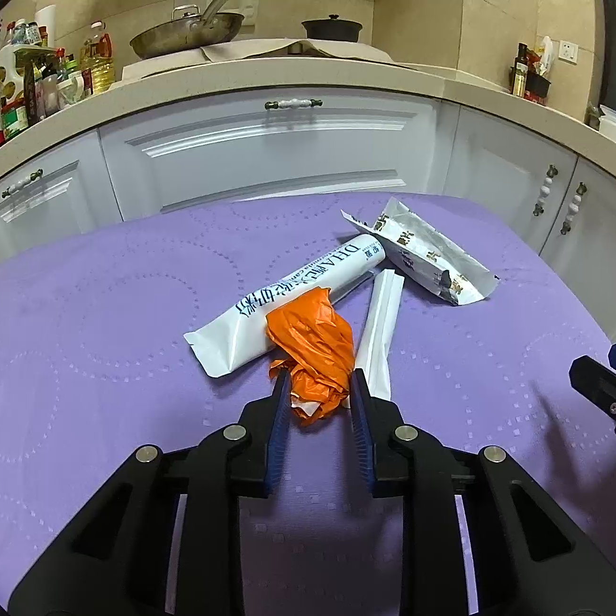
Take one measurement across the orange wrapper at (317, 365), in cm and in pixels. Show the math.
Physical size ≈ 5.2 cm
Edges: (284, 304), (338, 404)
Size in the image = √((338 − 284)² + (404 − 304)²) = 114 px
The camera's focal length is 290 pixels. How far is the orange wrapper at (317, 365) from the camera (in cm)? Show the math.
Depth = focal length × physical size ÷ size in the image = 290 × 5.2 ÷ 114 = 13.2 cm
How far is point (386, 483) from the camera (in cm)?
6.5
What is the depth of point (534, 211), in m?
0.476
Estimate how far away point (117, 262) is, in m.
0.221
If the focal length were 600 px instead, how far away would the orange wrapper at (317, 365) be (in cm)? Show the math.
Depth = focal length × physical size ÷ size in the image = 600 × 5.2 ÷ 114 = 27.4 cm
